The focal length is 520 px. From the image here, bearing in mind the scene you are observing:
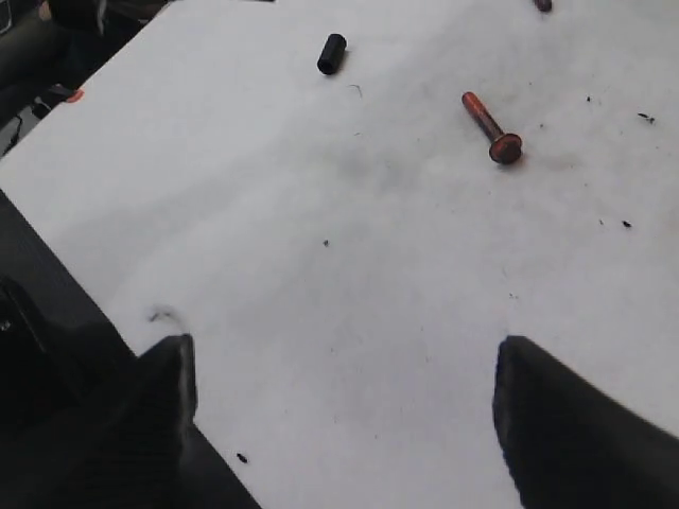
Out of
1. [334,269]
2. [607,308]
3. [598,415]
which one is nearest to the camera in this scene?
[598,415]

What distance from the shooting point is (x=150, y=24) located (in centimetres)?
67.6

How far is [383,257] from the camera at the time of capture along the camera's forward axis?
323 mm

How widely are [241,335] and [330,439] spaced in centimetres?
9.5

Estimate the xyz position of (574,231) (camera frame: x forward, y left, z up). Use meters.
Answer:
(0.284, -0.125, -0.001)

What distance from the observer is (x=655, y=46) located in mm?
335

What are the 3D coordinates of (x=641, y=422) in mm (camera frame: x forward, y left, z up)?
(82, -47, -31)

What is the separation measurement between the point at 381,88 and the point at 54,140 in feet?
1.321

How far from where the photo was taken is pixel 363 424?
0.268 m

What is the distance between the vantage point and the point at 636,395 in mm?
228

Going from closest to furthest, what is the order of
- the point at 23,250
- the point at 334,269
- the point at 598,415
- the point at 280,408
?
the point at 598,415, the point at 280,408, the point at 334,269, the point at 23,250

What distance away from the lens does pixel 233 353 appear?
1.070ft

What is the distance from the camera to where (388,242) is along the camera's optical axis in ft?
1.077

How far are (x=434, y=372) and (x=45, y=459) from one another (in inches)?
8.81

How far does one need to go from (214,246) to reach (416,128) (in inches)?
6.90

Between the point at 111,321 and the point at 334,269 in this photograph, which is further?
the point at 111,321

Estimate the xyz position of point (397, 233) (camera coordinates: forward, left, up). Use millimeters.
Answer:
(330, -33, -2)

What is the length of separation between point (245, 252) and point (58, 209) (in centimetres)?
25.0

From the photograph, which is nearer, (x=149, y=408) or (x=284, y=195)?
(x=149, y=408)

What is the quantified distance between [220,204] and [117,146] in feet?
0.613

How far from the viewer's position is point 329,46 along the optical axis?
45.5 cm

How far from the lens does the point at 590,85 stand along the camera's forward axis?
338 millimetres
